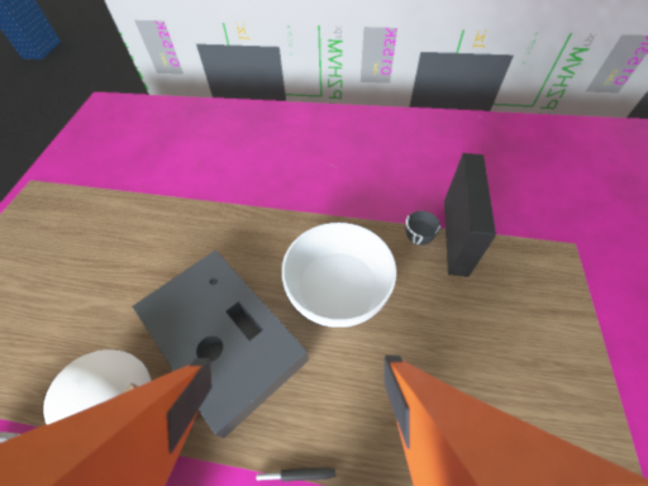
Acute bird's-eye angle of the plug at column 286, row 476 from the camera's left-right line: 2 degrees
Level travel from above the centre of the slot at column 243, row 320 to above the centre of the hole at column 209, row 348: 3.5 cm
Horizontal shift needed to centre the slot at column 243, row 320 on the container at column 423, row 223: 20.4 cm
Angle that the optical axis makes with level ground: 55 degrees
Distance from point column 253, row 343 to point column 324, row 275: 9.7 cm
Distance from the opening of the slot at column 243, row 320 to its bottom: 2.1 cm
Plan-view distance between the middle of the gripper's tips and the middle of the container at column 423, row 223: 22.0 cm
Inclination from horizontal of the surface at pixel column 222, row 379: 0 degrees
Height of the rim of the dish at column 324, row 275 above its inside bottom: 3.3 cm
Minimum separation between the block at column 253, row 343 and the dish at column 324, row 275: 1.8 cm
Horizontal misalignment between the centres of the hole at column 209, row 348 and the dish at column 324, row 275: 12.7 cm
